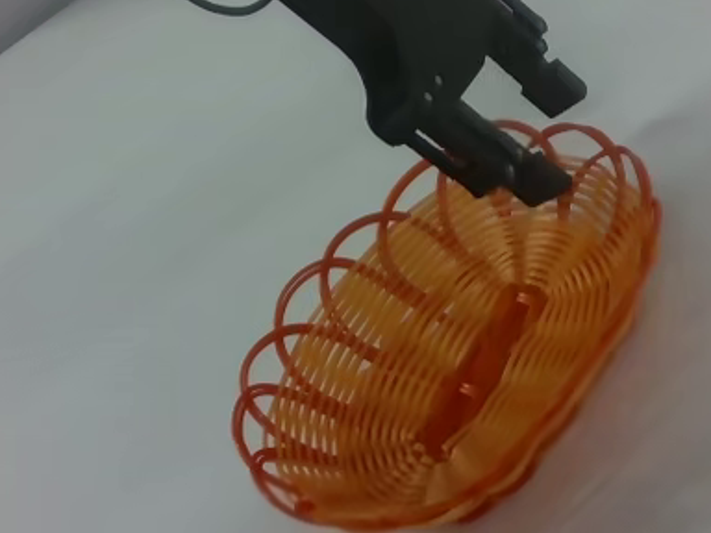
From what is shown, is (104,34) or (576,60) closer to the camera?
(576,60)

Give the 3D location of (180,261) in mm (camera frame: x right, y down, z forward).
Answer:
(-91, -2, 580)

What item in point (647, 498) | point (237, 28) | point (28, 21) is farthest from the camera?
point (28, 21)

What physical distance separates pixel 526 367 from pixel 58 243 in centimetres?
33.9

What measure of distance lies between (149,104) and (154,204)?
0.364 ft

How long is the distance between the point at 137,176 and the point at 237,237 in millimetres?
119

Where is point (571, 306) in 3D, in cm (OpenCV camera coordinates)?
(8.0, 1.5, 41.7)

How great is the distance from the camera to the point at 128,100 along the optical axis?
28.80 inches

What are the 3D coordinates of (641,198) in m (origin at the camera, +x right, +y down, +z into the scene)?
(0.110, -0.026, 0.434)

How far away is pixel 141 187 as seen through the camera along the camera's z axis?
25.58 inches

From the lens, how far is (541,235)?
440 mm

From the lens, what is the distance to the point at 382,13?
370 millimetres

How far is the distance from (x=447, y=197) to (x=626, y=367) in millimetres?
101

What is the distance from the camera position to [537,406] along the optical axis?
39.6cm

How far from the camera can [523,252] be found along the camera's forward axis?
17.34 inches

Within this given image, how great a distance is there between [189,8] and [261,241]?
291mm

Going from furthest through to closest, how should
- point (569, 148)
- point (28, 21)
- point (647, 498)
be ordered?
point (28, 21) > point (569, 148) > point (647, 498)

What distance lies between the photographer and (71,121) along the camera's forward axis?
0.751m

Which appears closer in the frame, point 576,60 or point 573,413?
point 573,413

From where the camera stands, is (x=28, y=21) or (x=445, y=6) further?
(x=28, y=21)

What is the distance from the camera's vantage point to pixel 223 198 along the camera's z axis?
0.602 meters

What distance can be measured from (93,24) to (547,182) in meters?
0.536

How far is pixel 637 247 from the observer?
16.54 inches
